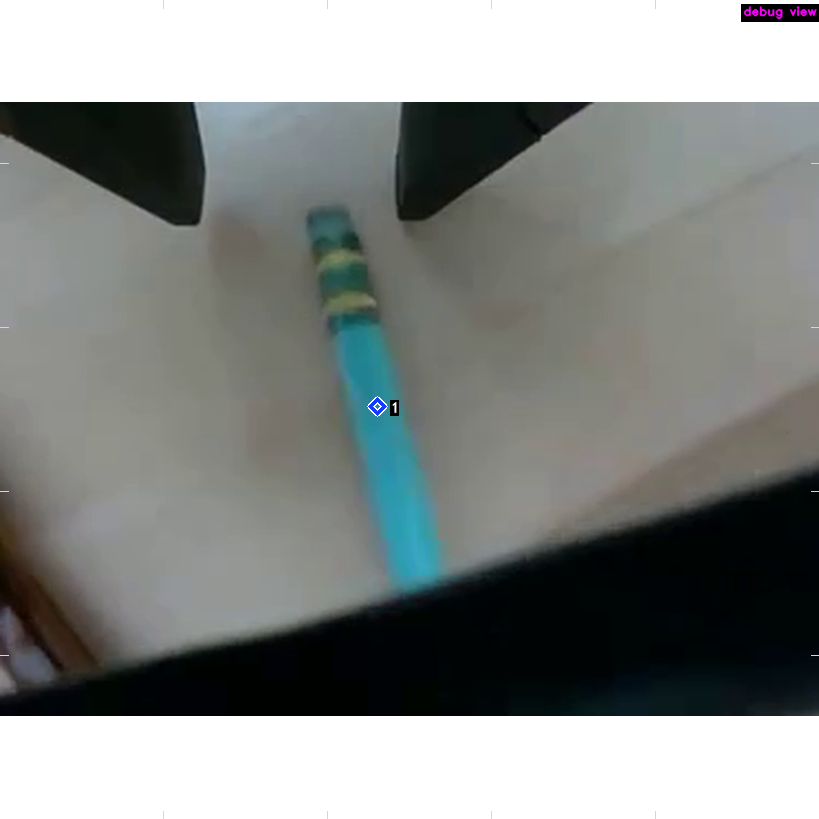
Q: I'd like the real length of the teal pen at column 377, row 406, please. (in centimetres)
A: Around 5.5 centimeters.
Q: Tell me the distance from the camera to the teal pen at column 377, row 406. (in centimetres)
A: Around 9.6 centimeters.
